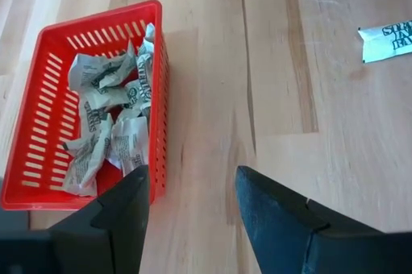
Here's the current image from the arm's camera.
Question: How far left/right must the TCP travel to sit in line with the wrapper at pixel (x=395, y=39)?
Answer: 14.4 centimetres to the right

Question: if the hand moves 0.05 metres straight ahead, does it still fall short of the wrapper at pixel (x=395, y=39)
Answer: Yes

